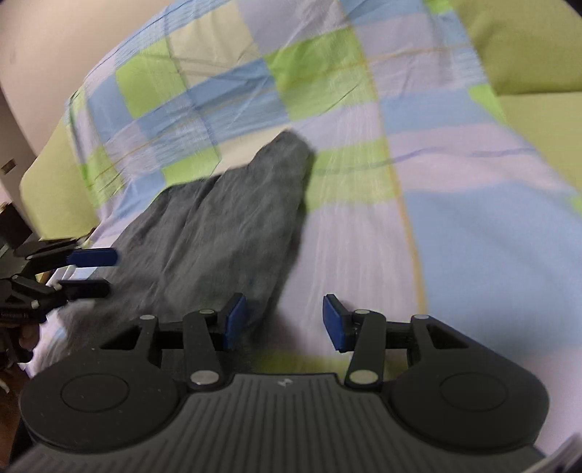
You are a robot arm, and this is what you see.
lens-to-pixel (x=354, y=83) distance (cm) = 39.7
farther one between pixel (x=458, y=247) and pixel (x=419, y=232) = pixel (x=419, y=232)
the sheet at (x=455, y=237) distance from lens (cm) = 15.3
